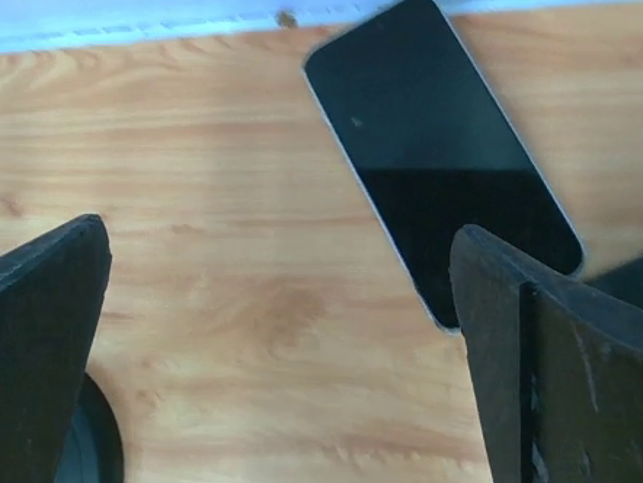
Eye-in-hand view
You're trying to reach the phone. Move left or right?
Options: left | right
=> right
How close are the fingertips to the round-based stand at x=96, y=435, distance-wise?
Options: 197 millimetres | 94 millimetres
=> 197 millimetres
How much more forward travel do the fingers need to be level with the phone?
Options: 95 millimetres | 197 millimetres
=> 95 millimetres
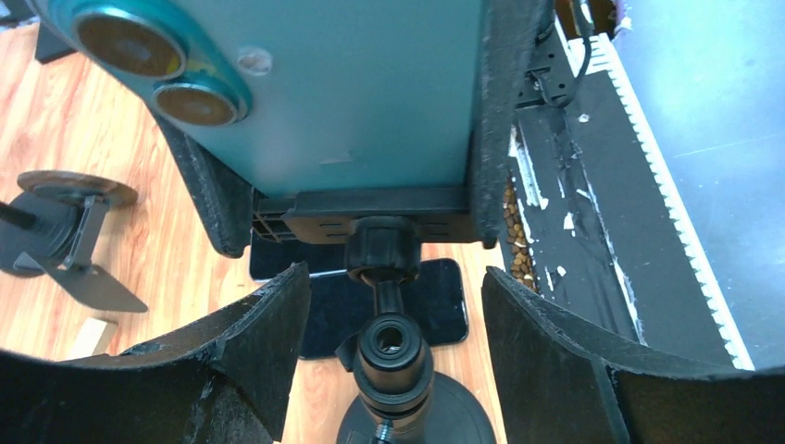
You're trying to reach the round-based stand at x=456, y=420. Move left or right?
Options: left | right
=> right
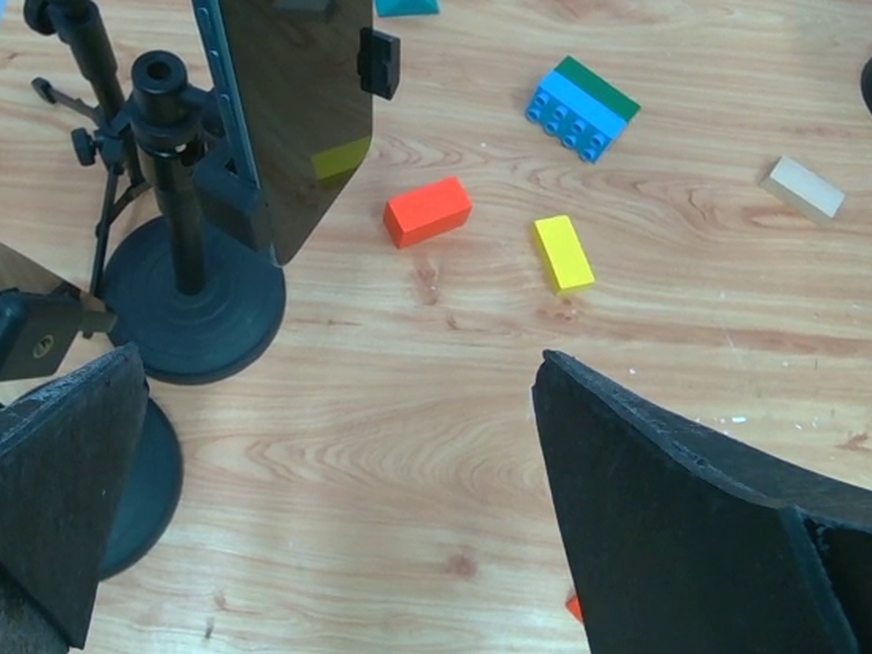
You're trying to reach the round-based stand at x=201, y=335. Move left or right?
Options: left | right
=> left
